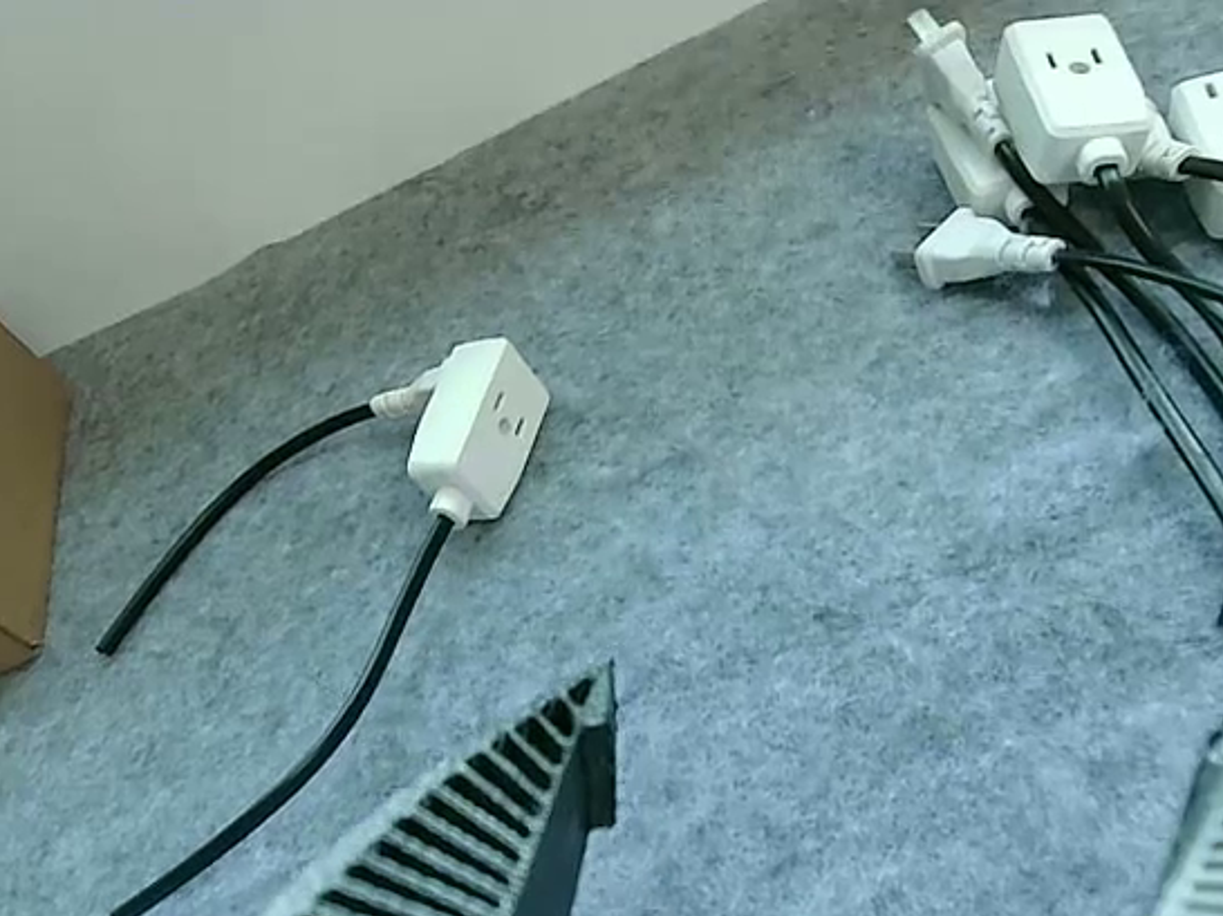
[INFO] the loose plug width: 1.9 cm
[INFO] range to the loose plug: 31.8 cm
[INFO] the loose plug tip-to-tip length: 4.0 cm
